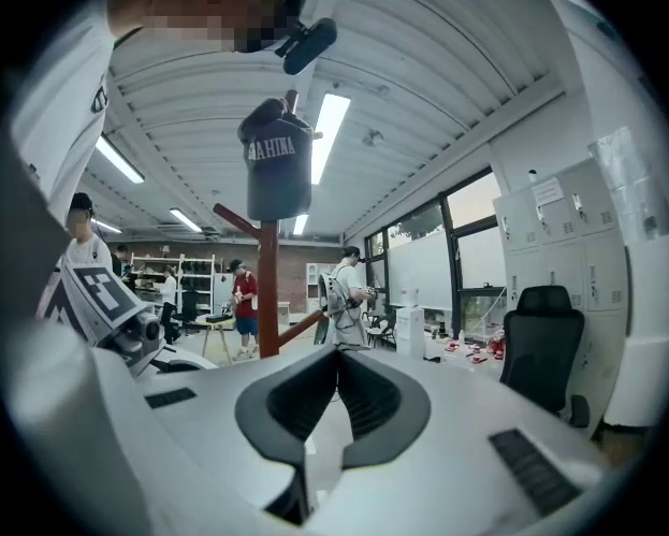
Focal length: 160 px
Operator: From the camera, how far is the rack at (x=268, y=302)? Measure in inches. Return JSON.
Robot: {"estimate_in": 9.5}
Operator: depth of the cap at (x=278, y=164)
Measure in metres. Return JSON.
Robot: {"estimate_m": 0.219}
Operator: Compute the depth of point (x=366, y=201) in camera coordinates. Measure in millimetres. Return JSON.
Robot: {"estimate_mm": 3238}
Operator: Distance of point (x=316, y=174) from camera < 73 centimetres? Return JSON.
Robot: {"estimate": false}
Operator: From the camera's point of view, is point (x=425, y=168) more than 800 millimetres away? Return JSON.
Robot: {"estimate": true}
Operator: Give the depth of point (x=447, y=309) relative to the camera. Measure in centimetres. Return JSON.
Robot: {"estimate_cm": 216.9}
